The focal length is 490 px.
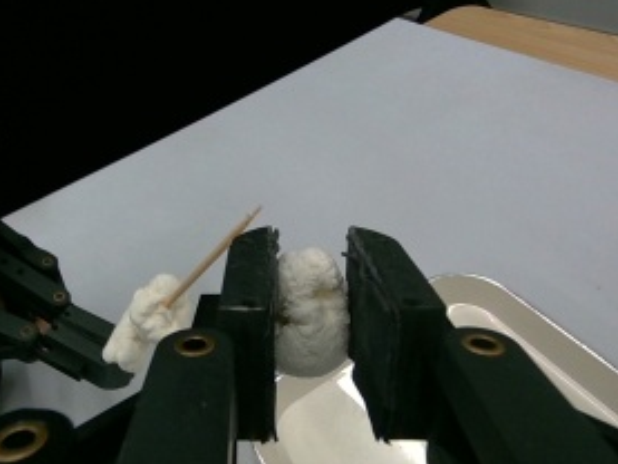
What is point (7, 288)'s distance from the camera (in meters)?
0.22

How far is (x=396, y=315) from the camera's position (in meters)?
0.07

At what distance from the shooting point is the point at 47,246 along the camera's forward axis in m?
0.41

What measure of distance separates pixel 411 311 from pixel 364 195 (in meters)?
0.30

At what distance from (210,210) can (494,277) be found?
21.8 centimetres

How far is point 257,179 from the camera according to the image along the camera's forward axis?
409mm

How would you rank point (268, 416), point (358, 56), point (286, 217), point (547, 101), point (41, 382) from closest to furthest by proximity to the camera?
point (268, 416) < point (41, 382) < point (286, 217) < point (547, 101) < point (358, 56)

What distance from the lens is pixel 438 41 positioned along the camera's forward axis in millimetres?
509

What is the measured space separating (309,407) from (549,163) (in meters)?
0.23

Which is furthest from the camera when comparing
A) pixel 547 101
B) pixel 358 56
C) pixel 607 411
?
pixel 358 56

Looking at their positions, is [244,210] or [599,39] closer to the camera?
[244,210]

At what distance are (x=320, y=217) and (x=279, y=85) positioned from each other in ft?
0.74

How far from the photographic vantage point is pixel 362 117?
441 millimetres

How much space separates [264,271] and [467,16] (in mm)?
578

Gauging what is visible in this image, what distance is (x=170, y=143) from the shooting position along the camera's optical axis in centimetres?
48.7

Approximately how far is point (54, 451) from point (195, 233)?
33.2 centimetres

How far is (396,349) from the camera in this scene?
73 millimetres

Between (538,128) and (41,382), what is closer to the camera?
(41,382)

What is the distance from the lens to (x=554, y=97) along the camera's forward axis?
0.40 meters

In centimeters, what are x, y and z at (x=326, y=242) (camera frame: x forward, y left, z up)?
(33.7, -1.2, -0.7)

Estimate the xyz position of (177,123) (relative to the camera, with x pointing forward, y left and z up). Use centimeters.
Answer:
(109.4, 30.2, 24.8)

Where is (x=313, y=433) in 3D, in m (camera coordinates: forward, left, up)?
(0.239, -0.002, -0.100)

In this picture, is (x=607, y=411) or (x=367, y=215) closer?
(x=607, y=411)
